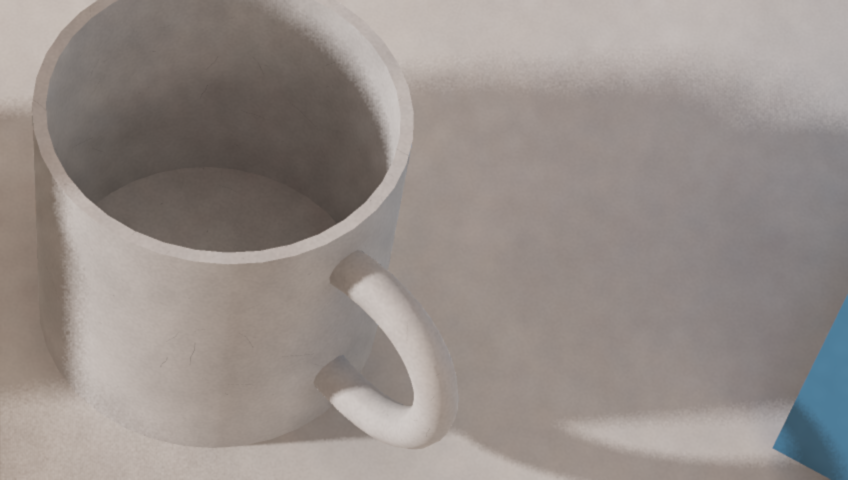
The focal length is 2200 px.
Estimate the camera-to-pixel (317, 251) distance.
roughly 0.472 m
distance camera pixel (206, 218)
roughly 0.561 m
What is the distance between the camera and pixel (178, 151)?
roughly 0.563 m
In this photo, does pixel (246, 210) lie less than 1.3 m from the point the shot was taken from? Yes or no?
yes
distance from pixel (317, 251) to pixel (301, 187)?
roughly 0.097 m
